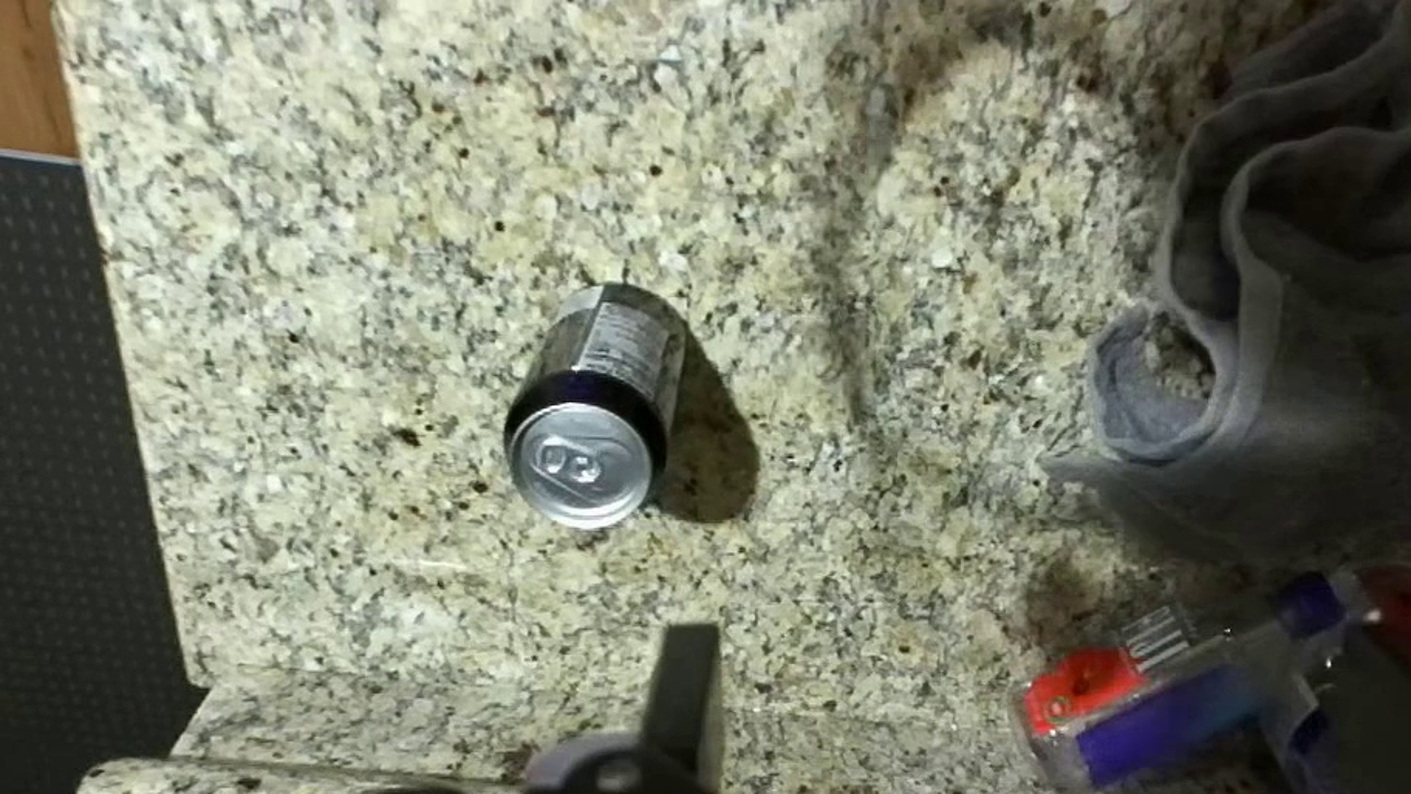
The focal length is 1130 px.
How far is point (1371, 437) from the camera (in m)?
0.453
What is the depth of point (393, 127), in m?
0.479
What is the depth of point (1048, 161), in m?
0.496
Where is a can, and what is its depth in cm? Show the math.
Location: (587, 431)
Edges: (529, 372), (668, 437)
Size in pixels = sqrt((668 - 529)^2 + (437 - 372)^2) = 153 px
Actual size ≈ 5.8 cm
Depth = focal length * actual size / size in pixels = 1130 * 5.8 / 153 = 42.8 cm
